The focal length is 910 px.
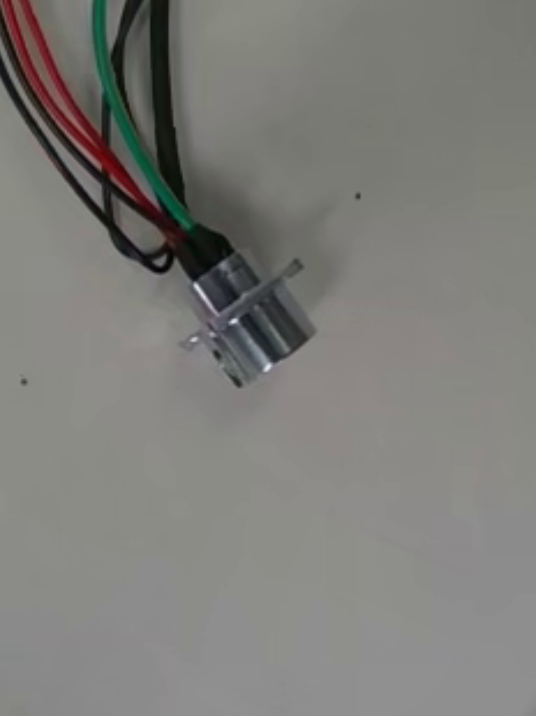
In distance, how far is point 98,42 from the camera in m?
0.21

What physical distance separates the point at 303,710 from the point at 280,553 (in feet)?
0.20

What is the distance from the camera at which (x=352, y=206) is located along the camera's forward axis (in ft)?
0.82

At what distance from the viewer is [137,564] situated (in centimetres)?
28.0

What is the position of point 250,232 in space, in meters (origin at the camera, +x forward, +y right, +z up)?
(0.247, -0.005, 0.035)

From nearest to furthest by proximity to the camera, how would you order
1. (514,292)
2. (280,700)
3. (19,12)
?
(19,12)
(514,292)
(280,700)

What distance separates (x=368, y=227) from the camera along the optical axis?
25.2 cm

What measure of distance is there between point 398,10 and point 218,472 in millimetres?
141

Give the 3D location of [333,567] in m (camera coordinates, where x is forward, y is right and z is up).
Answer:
(0.292, 0.021, -0.064)

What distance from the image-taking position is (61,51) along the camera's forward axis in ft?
0.72

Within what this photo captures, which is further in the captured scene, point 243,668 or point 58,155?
point 243,668

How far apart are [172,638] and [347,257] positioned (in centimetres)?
13.0

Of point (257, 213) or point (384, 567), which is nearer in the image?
point (257, 213)

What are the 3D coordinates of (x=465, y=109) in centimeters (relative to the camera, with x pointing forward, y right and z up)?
(24.3, 5.5, 6.9)

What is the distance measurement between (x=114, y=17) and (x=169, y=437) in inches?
4.65

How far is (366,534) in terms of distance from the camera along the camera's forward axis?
290mm

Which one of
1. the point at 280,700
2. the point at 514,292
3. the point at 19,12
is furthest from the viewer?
the point at 280,700

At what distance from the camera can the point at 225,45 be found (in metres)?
0.23

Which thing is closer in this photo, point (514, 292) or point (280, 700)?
point (514, 292)

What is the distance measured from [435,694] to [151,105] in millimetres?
216

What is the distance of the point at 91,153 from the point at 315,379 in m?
0.09

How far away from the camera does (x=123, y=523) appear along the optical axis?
0.27 m

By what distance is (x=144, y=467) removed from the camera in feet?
0.88
